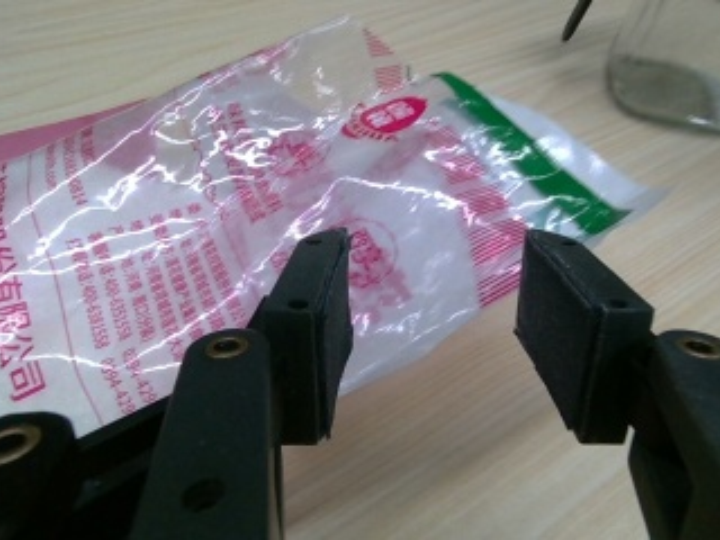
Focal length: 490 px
| range to the point at 165,349 (cm) | 12.2 |
| depth at the bag at 244,214 (cm) | 14.2 |
| depth to the point at 212,199 (cm) | 14.5 |
| camera depth of the point at 496,52 (cm) | 27.8 |
